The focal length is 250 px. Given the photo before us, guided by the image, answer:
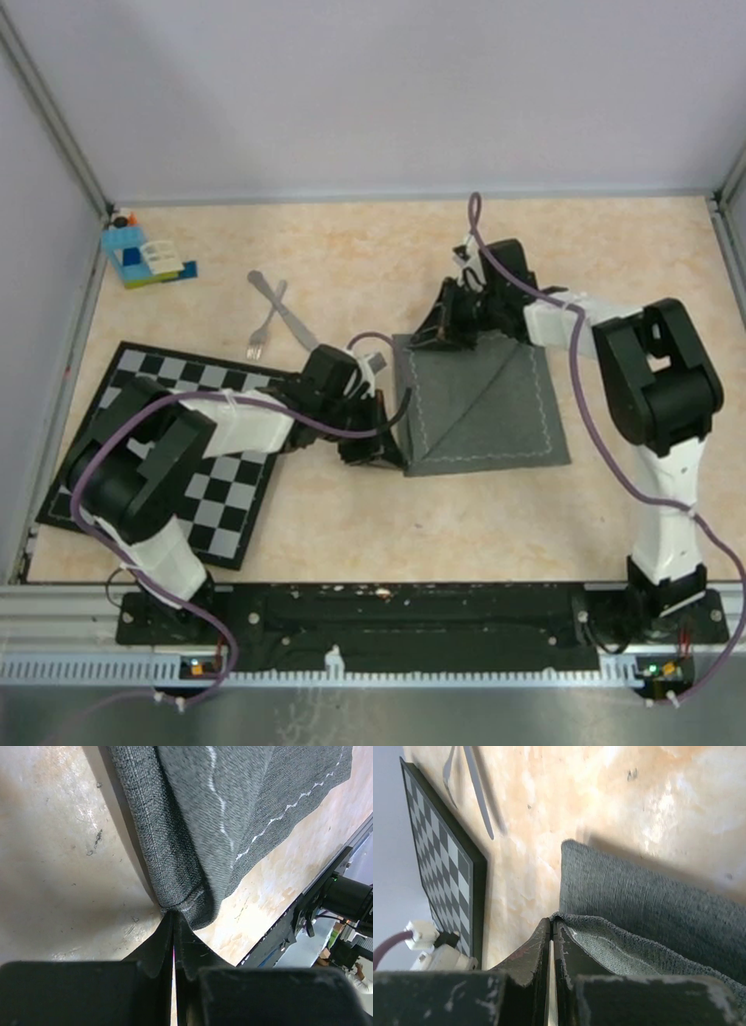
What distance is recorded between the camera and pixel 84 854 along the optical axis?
9.8 centimetres

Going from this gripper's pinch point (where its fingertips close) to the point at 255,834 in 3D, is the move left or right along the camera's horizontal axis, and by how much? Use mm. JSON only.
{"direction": "right", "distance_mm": 54}

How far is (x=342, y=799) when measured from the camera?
0.327 m

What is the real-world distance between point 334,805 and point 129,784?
304 millimetres

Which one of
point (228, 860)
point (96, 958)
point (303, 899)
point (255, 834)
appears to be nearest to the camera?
point (96, 958)

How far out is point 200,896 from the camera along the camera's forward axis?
5.96 inches

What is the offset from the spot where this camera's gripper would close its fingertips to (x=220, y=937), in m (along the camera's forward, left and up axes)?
(0.084, -0.038, -0.028)

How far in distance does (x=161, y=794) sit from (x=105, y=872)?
0.041 m

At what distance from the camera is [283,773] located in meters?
0.174

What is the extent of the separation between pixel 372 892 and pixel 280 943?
162mm

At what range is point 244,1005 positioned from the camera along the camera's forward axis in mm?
31

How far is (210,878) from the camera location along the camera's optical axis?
0.145 meters

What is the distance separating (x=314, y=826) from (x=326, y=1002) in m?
0.302

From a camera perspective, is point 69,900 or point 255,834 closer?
point 69,900

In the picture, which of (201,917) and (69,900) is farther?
(201,917)

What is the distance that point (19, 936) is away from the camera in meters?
0.092

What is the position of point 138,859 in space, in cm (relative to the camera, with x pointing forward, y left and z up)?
(12.0, 2.3, 1.3)

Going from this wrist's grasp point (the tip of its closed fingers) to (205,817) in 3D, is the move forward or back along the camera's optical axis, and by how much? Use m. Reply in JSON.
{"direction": "back", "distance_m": 0.025}

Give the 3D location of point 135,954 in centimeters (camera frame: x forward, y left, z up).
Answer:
(8.7, 1.8, -2.4)

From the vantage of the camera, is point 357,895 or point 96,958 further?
point 357,895

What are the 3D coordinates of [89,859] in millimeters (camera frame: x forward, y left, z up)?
(101, 39, 11)

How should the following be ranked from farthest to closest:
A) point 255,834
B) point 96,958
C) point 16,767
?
point 255,834, point 96,958, point 16,767

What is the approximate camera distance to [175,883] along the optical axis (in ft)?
0.440

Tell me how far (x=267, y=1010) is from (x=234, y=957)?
0.264m

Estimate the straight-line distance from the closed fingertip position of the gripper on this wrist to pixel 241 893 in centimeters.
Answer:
9.4

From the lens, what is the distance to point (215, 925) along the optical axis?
0.214m

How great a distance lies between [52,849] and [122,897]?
0.142 ft
